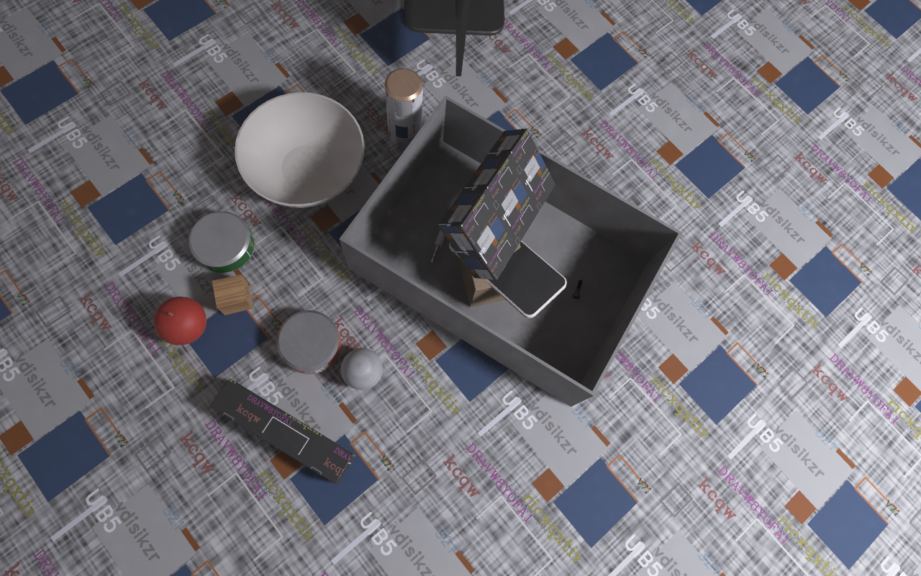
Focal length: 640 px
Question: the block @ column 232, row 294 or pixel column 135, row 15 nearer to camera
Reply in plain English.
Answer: Comparing the block @ column 232, row 294 with pixel column 135, row 15, the nearer to the camera is the block @ column 232, row 294.

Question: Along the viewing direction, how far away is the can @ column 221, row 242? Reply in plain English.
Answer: The can @ column 221, row 242 is at a depth of 90.1 cm.

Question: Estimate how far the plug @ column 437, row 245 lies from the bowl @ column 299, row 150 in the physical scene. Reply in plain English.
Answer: The distance from the bowl @ column 299, row 150 to the plug @ column 437, row 245 is 26.6 cm.

